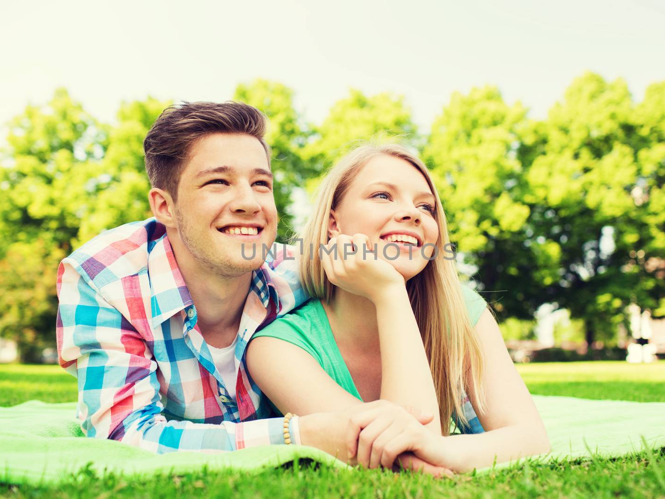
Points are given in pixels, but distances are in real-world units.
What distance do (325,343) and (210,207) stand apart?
979 millimetres

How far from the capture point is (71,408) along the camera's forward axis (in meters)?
4.94

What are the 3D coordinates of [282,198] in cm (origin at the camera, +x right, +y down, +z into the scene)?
(-205, -207, 2192)

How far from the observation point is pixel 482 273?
82.3 feet

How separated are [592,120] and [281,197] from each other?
13.9 meters

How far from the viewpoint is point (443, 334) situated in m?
3.05

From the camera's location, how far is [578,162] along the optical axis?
903 inches

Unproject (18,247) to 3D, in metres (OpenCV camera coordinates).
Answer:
(-15.21, -0.11, 26.49)

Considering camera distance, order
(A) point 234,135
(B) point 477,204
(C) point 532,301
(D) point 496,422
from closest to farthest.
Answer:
(D) point 496,422
(A) point 234,135
(B) point 477,204
(C) point 532,301

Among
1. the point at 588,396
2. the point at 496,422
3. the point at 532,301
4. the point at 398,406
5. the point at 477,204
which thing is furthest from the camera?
the point at 532,301

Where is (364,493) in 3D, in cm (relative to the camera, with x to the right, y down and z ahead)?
(10, 75, 166)

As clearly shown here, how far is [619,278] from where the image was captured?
2392 centimetres

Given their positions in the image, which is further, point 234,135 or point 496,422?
point 234,135

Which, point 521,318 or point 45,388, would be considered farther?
point 521,318

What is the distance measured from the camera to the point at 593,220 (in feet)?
74.8

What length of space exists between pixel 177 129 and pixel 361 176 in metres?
1.08

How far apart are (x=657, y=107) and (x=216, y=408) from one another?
25768mm

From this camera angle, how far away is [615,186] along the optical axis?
22.6 metres

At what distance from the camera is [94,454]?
2.22 m

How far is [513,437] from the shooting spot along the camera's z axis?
242 centimetres

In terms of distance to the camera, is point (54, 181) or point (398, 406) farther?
point (54, 181)

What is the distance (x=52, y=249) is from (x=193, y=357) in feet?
87.9

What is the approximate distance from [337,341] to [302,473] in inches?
50.2
